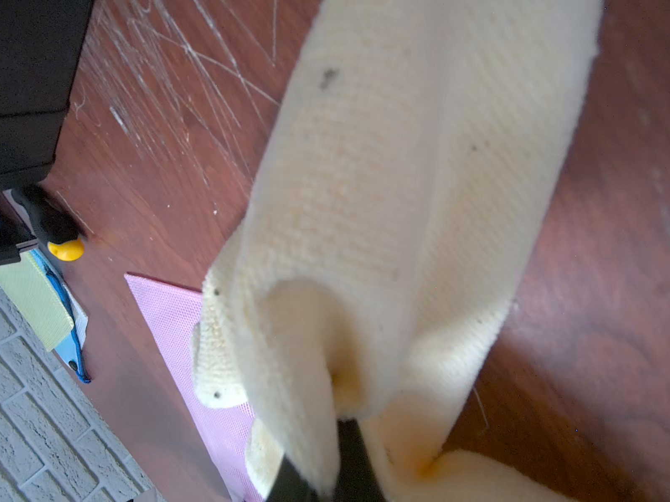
**Question:** Depth reading at the surface at (576,359)?
**Answer:** Approximately 0.093 m.

**Question:** Of the surface at (143,133) and the surface at (560,393), which lies nearer to the camera?
**Answer:** The surface at (560,393).

**Question:** distance camera the surface at (495,390)
**Answer:** Approximately 0.114 m.

**Question:** Check whether the surface at (505,457) lies at a greater depth than the surface at (611,229). True or false?
**Answer:** True.

**Question:** What's the depth to the surface at (365,435)?
**Answer:** Approximately 0.075 m.

**Question:** Find the real distance, not the image one, between the surface at (143,133) and the surface at (495,390).
**Answer:** Approximately 0.208 m.

